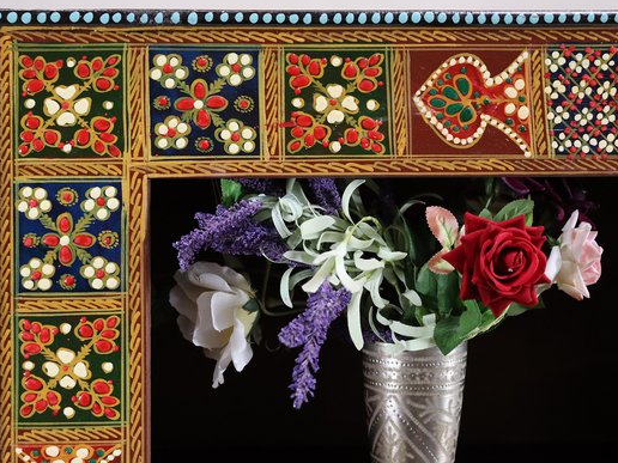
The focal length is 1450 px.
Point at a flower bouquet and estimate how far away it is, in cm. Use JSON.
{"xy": [375, 264], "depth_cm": 123.1}
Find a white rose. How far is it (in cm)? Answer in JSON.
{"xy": [214, 314], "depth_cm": 128.1}
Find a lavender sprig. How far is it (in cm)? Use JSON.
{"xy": [311, 337], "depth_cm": 118.6}
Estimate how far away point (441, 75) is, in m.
1.187
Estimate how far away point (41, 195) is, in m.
1.168
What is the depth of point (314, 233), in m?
1.230
